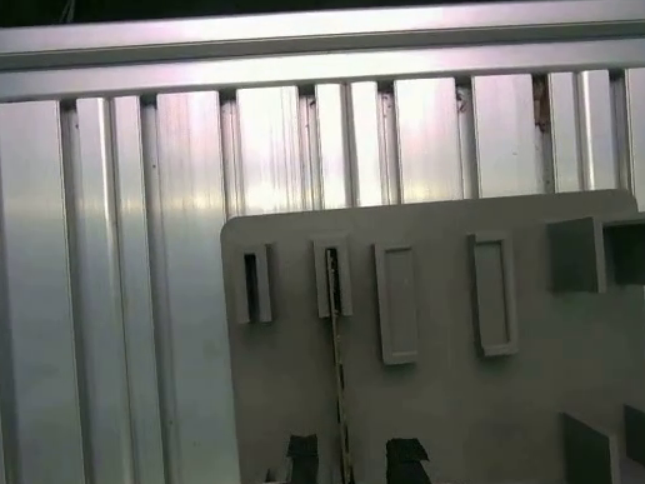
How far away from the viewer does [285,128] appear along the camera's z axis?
25.1cm

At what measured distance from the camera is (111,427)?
24.2cm

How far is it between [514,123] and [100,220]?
214 mm

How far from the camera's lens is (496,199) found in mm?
245

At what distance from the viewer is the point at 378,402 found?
238mm

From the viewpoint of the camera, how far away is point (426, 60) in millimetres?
254

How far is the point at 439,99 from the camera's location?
0.833ft

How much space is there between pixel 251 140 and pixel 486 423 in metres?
0.182

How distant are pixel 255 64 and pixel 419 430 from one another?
19.9cm

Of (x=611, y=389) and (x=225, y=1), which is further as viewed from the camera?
(x=225, y=1)

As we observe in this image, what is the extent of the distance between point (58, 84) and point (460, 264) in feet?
0.717

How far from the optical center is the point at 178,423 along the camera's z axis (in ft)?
0.796

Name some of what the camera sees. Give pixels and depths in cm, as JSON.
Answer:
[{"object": "grey tray", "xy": [448, 410], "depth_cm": 23.9}]

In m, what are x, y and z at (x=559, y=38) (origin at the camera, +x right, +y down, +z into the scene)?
(0.122, -0.105, 0.259)

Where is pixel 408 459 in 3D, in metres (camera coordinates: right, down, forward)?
(0.024, 0.061, 0.136)

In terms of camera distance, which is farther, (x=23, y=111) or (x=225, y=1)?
(x=225, y=1)

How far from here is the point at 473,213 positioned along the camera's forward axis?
9.59 inches

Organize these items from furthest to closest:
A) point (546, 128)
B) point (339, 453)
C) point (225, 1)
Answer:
point (225, 1), point (546, 128), point (339, 453)
